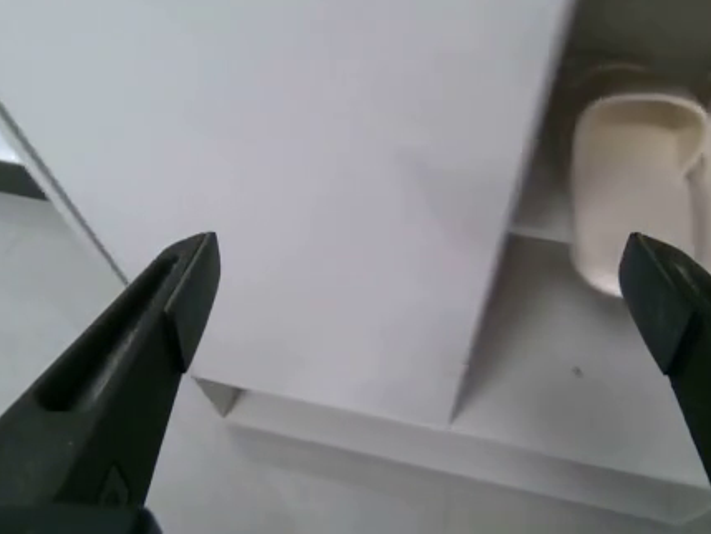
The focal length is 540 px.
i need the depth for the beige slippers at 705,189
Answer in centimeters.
Around 38.0 cm.
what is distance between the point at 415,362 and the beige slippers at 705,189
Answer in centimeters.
Roughly 25.1 cm in a straight line.
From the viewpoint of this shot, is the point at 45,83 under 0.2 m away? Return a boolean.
false
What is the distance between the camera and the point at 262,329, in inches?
17.4 in or so.
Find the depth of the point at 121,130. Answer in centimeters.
Roughly 29.4 cm from the viewpoint.
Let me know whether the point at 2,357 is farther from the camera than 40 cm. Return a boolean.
true
